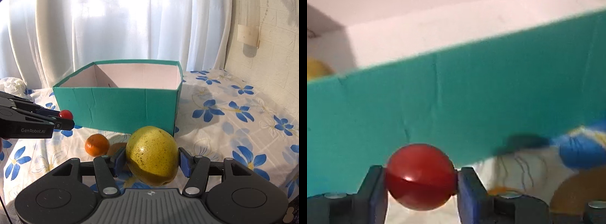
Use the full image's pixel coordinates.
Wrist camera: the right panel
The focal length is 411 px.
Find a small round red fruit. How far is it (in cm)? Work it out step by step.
Pixel: (419, 175)
Opposite edges: (385, 177), (457, 177)
Apparent size = 457 - 385 = 72 px
True size ~ 2.4 cm
Depth = focal length * true size / apparent size = 411 * 2.4 / 72 = 13.7 cm
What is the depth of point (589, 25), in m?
0.227
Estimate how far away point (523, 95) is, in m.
0.245
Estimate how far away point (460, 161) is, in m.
0.271
